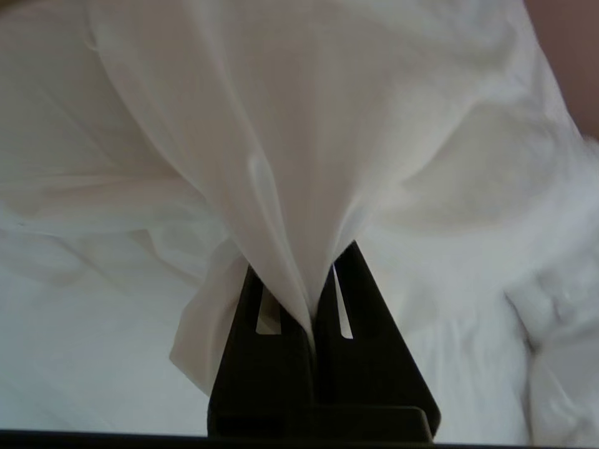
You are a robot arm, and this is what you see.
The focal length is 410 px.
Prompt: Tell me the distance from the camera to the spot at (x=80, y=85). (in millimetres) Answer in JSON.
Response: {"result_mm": 308}

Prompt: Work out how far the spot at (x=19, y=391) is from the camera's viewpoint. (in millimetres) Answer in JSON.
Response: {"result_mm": 275}

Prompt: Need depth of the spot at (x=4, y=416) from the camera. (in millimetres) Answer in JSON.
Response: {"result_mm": 291}

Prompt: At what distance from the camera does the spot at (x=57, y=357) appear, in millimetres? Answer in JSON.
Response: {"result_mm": 272}

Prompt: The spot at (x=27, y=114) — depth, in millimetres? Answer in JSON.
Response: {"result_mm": 280}

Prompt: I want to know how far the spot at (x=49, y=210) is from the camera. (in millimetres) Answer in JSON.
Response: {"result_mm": 267}

